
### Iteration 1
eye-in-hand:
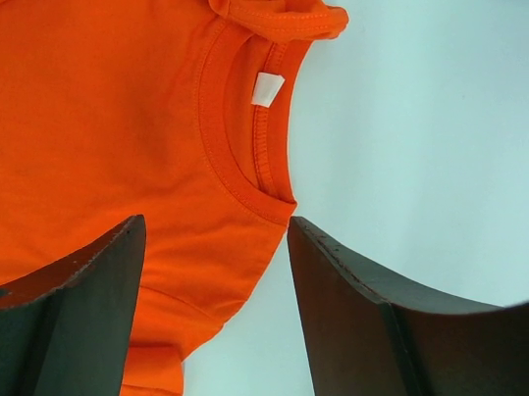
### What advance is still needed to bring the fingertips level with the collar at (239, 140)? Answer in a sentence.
It's 137 mm.


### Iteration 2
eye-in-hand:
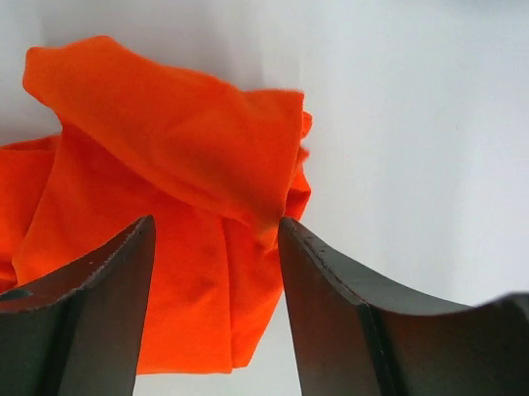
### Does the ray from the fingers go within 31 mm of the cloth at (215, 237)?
No.

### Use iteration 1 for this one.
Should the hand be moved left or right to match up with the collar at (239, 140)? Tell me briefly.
right

